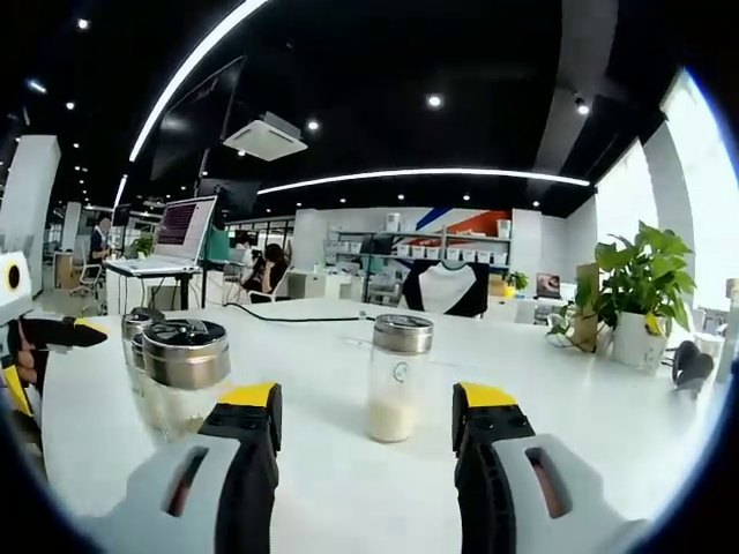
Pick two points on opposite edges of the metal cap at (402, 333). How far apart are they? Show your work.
Physical span ≈ 4.9 cm
Endpoints: (374, 331), (432, 337)
Span in pixels = √((432 - 374)² + (337 - 331)²) = 58 px
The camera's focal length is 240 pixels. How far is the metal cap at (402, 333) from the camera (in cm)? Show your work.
Depth = focal length · physical span / span in pixels = 240 · 4.9 / 58 = 20.3 cm
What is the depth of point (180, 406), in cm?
8.3
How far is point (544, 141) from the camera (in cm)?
228.0
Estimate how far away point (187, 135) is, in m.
0.563
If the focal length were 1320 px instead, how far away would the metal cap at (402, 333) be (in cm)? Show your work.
Depth = focal length · physical span / span in pixels = 1320 · 4.9 / 58 = 111.5 cm
